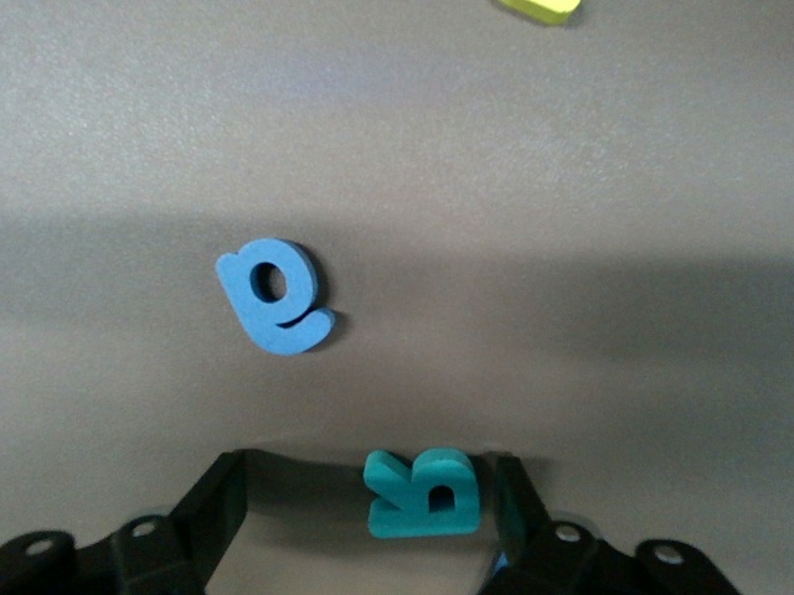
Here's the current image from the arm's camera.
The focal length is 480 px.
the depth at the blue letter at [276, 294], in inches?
5.3in

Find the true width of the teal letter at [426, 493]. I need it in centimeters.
3.0cm

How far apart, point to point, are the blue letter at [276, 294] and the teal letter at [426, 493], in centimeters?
7.2cm

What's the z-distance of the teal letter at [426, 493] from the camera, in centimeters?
14.0cm

